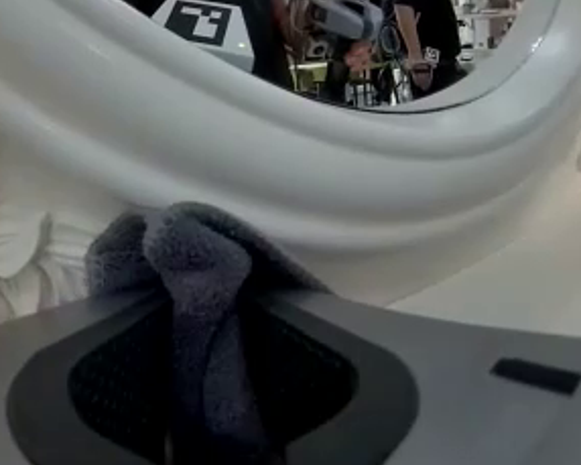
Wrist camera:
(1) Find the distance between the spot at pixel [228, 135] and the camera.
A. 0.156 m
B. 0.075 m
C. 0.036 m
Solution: B. 0.075 m
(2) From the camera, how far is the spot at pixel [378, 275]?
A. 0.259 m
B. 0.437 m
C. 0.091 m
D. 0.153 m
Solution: D. 0.153 m
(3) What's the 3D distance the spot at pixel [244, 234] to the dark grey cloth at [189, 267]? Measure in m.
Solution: 0.020 m
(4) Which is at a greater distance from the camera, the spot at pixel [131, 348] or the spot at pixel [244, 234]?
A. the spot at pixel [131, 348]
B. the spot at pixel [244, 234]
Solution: B. the spot at pixel [244, 234]
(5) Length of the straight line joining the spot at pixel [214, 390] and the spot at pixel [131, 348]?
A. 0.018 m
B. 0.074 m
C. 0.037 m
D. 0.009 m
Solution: C. 0.037 m
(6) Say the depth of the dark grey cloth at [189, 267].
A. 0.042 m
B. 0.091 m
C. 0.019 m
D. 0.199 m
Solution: B. 0.091 m
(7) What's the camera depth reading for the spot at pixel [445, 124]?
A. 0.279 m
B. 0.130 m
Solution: B. 0.130 m
